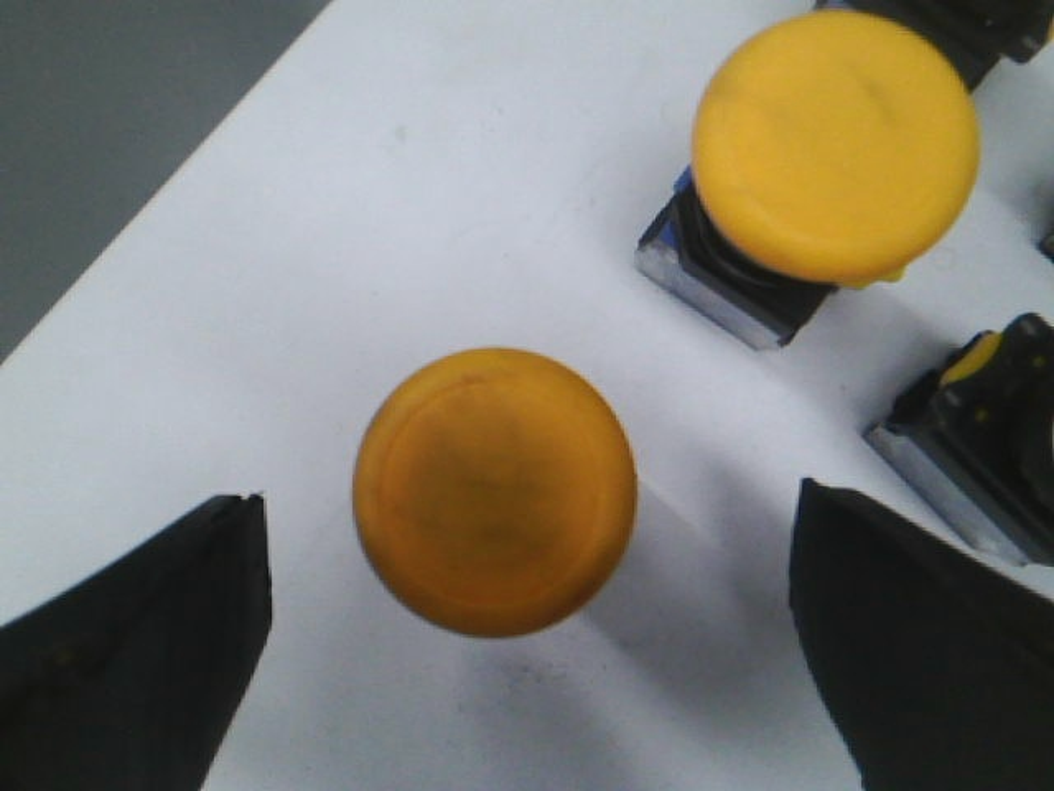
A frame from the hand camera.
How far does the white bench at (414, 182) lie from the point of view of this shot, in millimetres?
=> Maybe 190 mm.
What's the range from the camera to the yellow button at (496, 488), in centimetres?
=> Depth: 10.5 cm.
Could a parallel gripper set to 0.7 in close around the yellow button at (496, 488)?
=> Nope.
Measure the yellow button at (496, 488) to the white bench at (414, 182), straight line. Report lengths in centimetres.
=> I'd say 10.5 cm.
